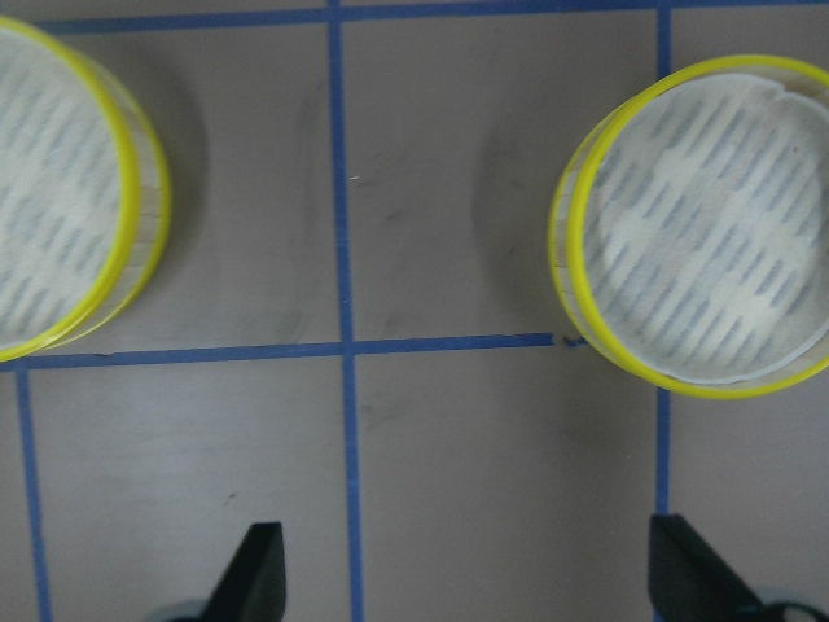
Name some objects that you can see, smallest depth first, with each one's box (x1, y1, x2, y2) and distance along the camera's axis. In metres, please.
1. round yellow-rimmed container: [0, 17, 171, 360]; 0.407 m
2. round yellow-rimmed container: [548, 56, 829, 399]; 0.419 m

